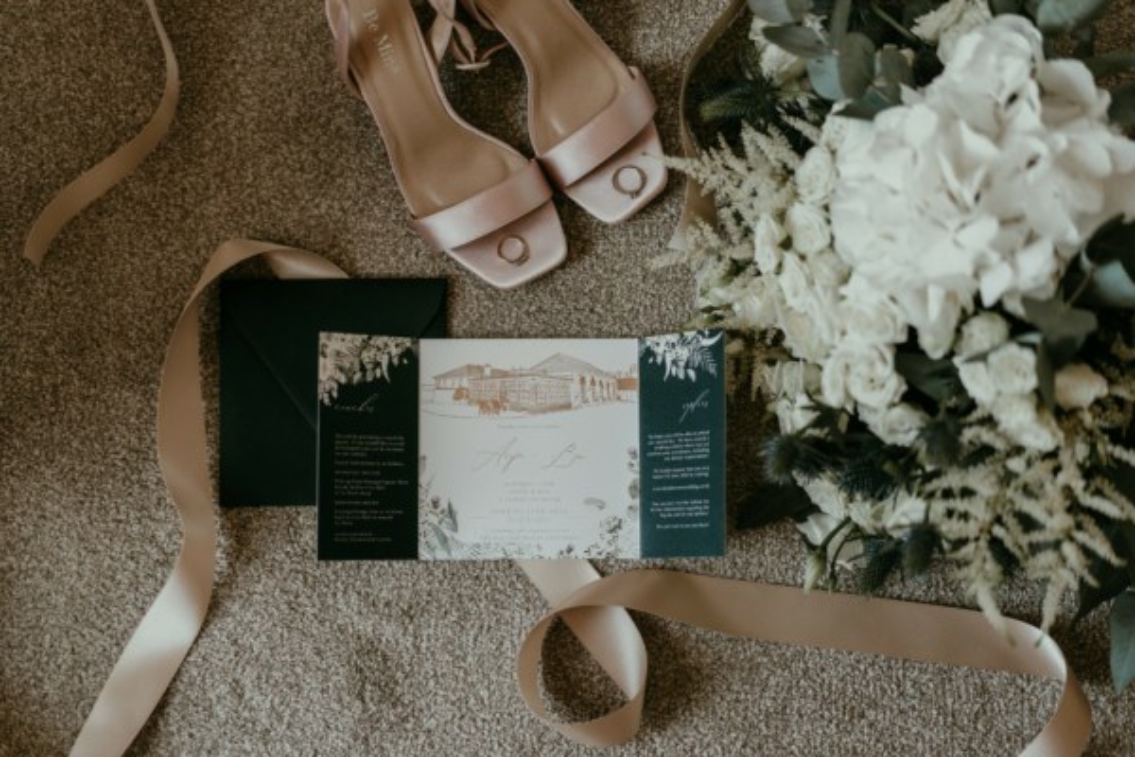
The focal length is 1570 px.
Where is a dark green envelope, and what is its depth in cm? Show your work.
Location: (292, 371)
Edges: (220, 498), (364, 279)
Size in the image = √((364 - 220)² + (498 - 279)²) = 262 px
True size ≈ 17.7 cm
Depth = focal length × true size / size in the image = 1570 × 17.7 / 262 = 106.1 cm
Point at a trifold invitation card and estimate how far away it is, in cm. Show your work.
Location: (523, 449)
Edges: (318, 449), (723, 445)
Size in the image = √((723 - 318)² + (449 - 445)²) = 405 px
True size ≈ 27.0 cm
Depth = focal length × true size / size in the image = 1570 × 27.0 / 405 = 104.7 cm
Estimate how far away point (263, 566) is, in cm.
105.6
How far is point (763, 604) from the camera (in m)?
1.047
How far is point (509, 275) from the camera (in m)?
1.055
